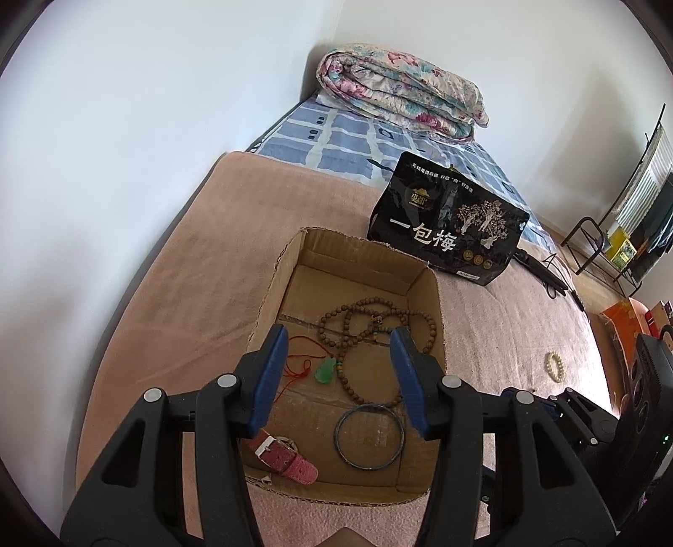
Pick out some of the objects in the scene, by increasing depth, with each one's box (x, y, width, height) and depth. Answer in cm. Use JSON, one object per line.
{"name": "red leather strap", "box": [243, 429, 75, 56], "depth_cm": 13.8}
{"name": "green jade pendant", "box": [314, 357, 22, 27], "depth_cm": 24.3}
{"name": "cardboard box", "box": [241, 228, 202, 277], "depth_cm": 32.7}
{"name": "black snack bag", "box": [368, 152, 161, 133], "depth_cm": 34.7}
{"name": "black hair straightener", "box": [513, 248, 72, 64], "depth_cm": 47.7}
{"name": "folded floral quilt", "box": [317, 44, 171, 98], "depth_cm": 83.6}

